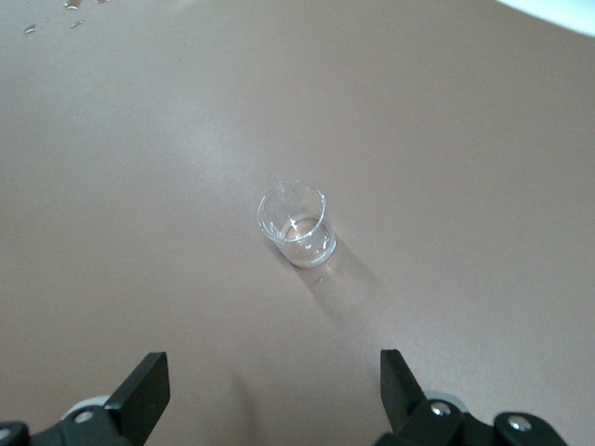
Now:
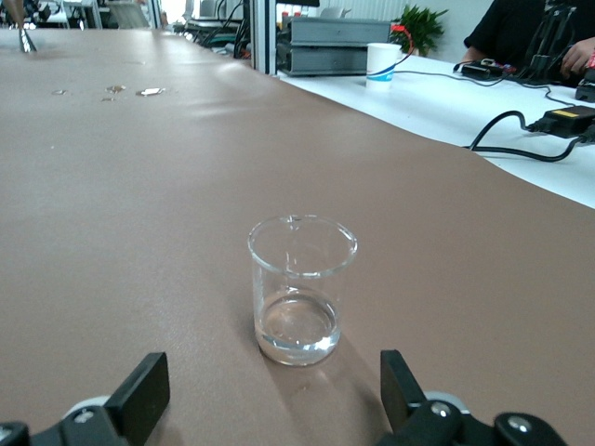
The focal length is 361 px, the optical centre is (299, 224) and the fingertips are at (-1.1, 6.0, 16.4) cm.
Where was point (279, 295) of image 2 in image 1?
[290, 226]
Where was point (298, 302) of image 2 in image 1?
[305, 225]
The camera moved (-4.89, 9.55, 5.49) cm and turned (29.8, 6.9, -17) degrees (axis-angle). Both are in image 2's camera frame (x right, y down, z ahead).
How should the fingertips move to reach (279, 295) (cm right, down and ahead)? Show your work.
In image 1: (290, 226)
Lens distortion: small
Corrected for the turn = (290, 226) rotated by (-29.8, -6.9, 17) degrees = (209, 421)
Parallax in y = 421 − 295 = 126 px
Pixels from centre = 421 − 224 = 197 px
Depth = (focal length × move down − pixels from centre × move ahead) ÷ parallax = (361 × 9.55 − 197 × 5.49) ÷ 126 = (3447.55 − 1081.53) ÷ 126 = 2366.02 ÷ 126 = 18.8 cm
Right of the camera = (x − centre x) × depth ÷ focal length = (279 − 299) × 18.8 ÷ 361 = -1.0 cm
Down from the camera = (y − centre y) × depth ÷ focal length = (295 − 224) × 18.8 ÷ 361 = 3.7 cm
From the fingertips = (right, down, depth) − fingertips = (-1.0, 3.7, 18.8) − (-1.1, 6.0, 16.4) = (0.1, -2.3, 2.4) cm
Between the fingers? no
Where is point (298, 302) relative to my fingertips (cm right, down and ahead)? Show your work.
In image 1: (305, 225)
Lens distortion: small
Corrected for the turn = (305, 225) rotated by (-29.8, -6.9, 17) degrees = (227, 425)
Parallax in y = 425 − 302 = 123 px
Pixels from centre = 425 − 224 = 201 px
Depth = (focal length × move down − pixels from centre × move ahead) ÷ parallax = (361 × 9.55 − 201 × 5.49) ÷ 123 = (3447.55 − 1103.49) ÷ 123 = 2344.06 ÷ 123 = 19.1 cm
Right of the camera = (x − centre x) × depth ÷ focal length = (298 − 299) × 19.1 ÷ 361 = -0.1 cm
Down from the camera = (y − centre y) × depth ÷ focal length = (302 − 224) × 19.1 ÷ 361 = 4.1 cm
From the fingertips = (right, down, depth) − fingertips = (-0.1, 4.1, 19.1) − (-1.1, 6.0, 16.4) = (1.0, -1.9, 2.7) cm
Between the fingers? no
